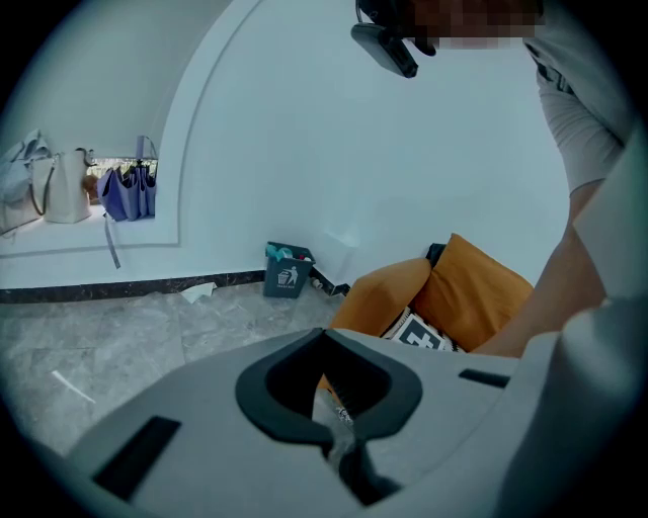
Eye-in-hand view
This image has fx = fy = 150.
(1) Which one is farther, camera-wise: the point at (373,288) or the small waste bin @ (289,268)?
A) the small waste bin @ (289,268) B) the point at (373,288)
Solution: A)
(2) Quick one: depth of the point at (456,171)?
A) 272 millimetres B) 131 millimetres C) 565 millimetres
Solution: C)
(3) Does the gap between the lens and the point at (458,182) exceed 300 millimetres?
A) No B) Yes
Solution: B)
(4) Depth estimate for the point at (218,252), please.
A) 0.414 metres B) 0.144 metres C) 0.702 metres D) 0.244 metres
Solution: C)
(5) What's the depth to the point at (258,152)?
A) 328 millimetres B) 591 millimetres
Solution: B)
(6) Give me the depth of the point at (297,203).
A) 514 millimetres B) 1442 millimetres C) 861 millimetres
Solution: C)
